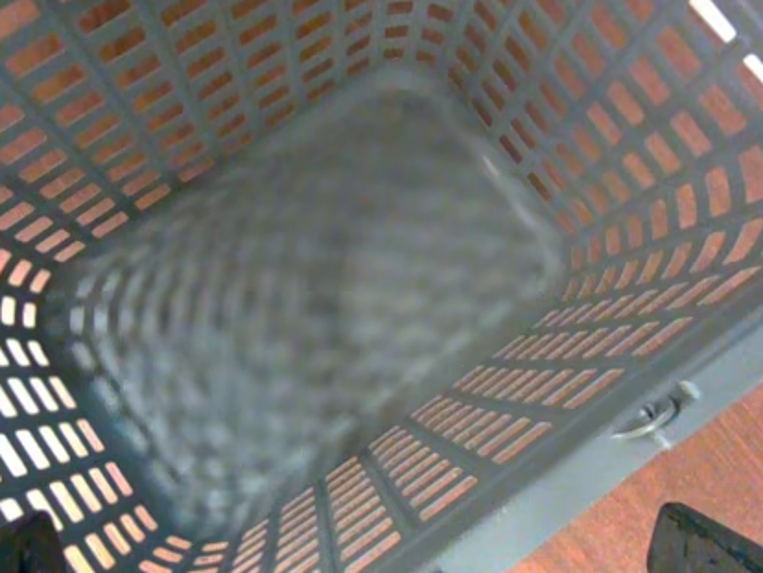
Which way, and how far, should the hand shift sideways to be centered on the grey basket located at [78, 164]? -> 16.8 cm left
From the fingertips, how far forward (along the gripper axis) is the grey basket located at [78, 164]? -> 28.8 cm
